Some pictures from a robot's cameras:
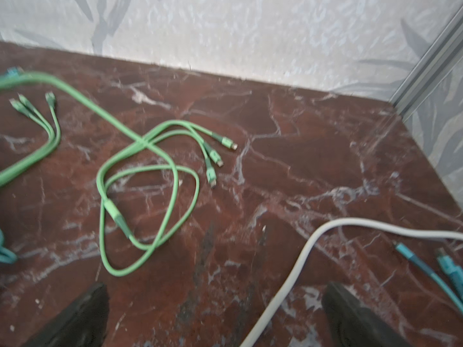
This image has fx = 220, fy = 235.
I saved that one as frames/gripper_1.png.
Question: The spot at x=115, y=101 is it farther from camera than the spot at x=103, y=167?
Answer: yes

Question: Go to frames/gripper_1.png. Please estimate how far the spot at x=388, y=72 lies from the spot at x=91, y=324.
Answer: 54.6cm

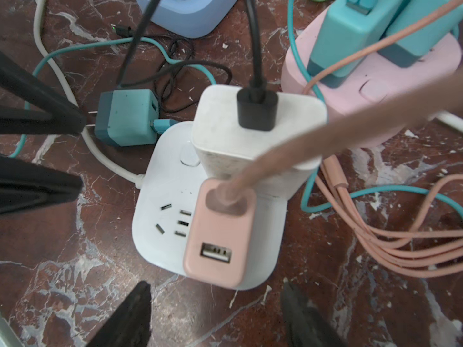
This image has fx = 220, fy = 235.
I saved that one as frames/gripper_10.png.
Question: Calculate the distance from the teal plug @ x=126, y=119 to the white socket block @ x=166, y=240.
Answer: 9.6cm

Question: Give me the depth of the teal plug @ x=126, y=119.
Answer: 16.8cm

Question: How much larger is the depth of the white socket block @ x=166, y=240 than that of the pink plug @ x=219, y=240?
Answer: 4.7cm

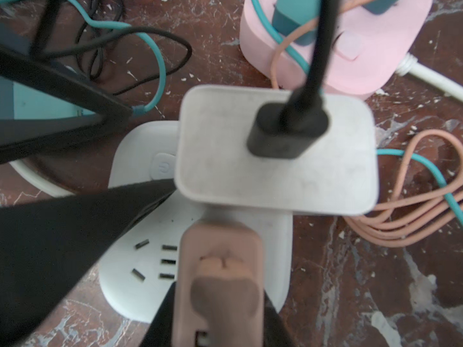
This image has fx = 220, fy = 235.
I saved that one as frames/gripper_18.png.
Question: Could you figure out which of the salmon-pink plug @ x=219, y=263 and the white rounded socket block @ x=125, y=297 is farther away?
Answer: the white rounded socket block

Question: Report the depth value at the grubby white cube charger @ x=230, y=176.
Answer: 5.8cm

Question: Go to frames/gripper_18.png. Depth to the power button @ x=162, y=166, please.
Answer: 11.4cm

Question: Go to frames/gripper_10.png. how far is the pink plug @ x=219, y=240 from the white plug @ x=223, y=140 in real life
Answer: 3.9cm

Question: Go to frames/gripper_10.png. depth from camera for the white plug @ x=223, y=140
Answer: 9.2cm

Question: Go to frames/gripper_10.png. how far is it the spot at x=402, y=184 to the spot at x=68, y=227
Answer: 26.3cm

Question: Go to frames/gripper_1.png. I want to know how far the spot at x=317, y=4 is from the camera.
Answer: 36.0cm

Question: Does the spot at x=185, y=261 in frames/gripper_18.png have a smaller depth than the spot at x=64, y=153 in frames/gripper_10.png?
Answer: yes

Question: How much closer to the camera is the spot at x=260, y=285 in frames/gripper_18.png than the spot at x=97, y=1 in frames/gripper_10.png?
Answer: 18.1cm

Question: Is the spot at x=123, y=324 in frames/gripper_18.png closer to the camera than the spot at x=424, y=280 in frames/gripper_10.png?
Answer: yes

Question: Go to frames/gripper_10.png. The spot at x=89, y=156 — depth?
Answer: 19.2cm

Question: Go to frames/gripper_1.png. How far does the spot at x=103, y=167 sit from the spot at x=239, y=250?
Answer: 16.8cm

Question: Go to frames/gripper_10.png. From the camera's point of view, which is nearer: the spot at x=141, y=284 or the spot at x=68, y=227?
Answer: the spot at x=141, y=284

